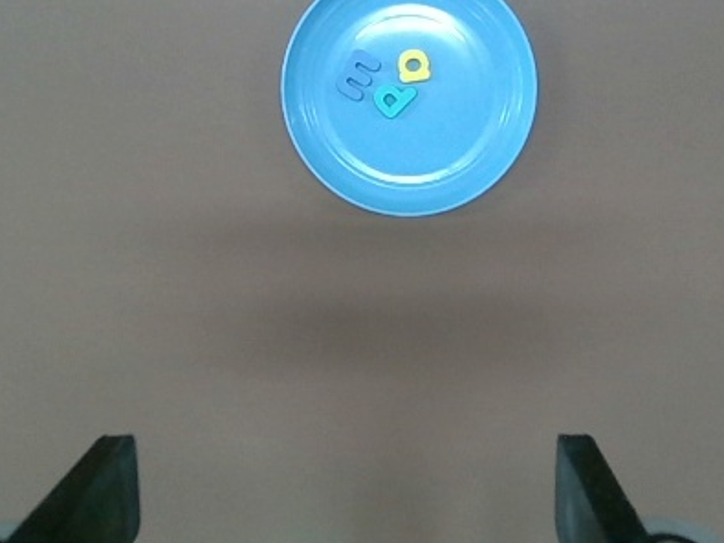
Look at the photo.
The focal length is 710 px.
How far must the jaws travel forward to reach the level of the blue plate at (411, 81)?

The blue plate at (411, 81) is 16.0 inches ahead.

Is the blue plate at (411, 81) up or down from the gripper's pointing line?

The gripper should go up.

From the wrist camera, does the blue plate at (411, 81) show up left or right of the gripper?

Pretty sure it's right.

